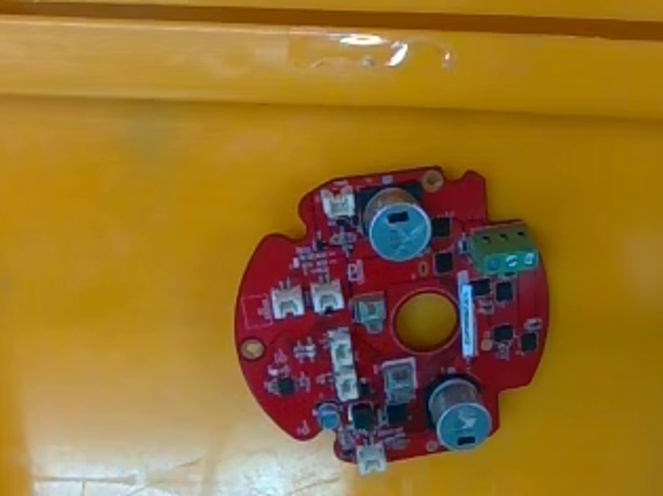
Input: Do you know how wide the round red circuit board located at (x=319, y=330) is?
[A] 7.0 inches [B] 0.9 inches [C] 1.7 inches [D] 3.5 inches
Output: D
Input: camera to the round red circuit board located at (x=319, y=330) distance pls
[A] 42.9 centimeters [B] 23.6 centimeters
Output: B
